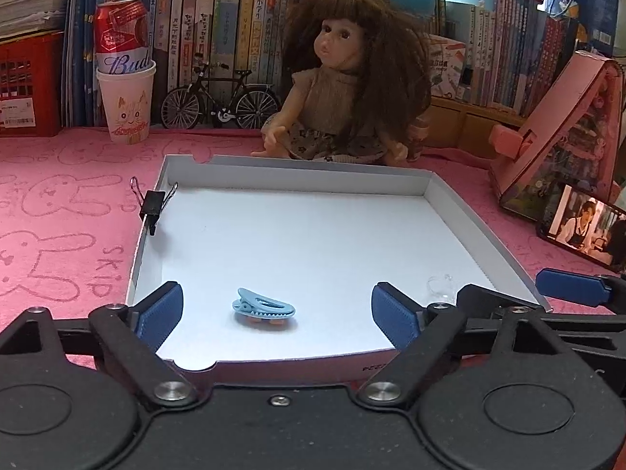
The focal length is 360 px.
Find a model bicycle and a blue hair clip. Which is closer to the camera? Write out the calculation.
Model bicycle: pixel (222, 102), depth: about 49.9 cm
Blue hair clip: pixel (263, 308), depth: about 21.9 cm
Comparison: 21.9 < 49.9
Answer: blue hair clip
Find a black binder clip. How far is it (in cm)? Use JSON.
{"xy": [151, 203], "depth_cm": 26.1}
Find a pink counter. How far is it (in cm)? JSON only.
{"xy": [17, 244], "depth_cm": 24.2}
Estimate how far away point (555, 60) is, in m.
0.522
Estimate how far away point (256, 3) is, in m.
0.454
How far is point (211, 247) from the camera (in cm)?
28.1
